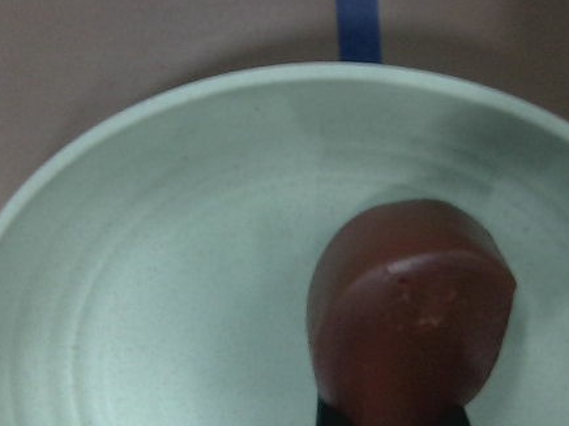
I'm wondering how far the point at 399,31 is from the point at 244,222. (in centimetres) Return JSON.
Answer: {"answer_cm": 6.1}
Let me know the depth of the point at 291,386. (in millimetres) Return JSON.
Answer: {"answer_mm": 172}
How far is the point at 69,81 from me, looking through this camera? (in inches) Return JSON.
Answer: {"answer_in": 6.0}
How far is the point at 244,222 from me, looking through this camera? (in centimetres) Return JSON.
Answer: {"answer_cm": 15.6}
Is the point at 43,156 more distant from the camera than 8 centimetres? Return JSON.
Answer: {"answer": true}
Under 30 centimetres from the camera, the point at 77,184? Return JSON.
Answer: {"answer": true}
